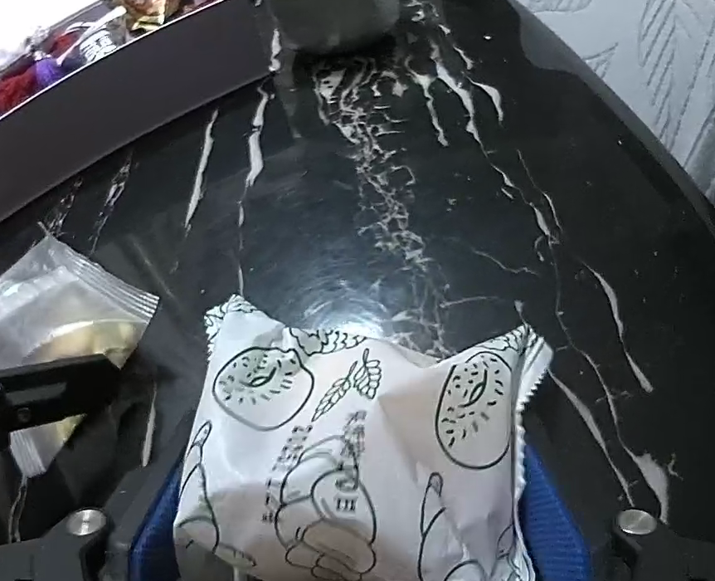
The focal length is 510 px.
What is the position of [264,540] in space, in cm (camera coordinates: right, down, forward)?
(-1.7, 4.4, 8.2)

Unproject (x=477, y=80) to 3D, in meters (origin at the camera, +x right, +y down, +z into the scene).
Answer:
(0.062, -0.109, 0.246)

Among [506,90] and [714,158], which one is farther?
[714,158]

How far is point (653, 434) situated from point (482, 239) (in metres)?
0.089

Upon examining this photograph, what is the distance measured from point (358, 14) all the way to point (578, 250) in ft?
0.627

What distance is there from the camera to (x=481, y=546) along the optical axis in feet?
0.280

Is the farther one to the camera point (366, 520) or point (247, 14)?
point (247, 14)

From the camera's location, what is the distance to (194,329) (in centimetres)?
17.6

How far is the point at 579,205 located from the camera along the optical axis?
17.7 cm

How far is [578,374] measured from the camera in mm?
136

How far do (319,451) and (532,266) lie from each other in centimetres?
10.6

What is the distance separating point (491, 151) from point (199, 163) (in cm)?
14.4

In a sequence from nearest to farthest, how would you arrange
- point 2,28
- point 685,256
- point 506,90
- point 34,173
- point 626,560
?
point 626,560, point 685,256, point 506,90, point 34,173, point 2,28

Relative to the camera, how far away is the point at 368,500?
0.084 m

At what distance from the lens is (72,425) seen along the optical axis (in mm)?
157

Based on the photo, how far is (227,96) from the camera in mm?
290

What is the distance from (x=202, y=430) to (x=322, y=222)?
0.117m

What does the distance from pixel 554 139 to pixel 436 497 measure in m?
0.172

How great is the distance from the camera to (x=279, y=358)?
4.13 inches

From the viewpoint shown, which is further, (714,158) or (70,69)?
(70,69)

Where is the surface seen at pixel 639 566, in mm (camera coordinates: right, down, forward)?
(43, 42, 61)

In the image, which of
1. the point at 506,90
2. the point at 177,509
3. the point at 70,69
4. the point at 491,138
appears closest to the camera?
the point at 177,509

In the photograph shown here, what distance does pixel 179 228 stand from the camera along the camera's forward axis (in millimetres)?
216
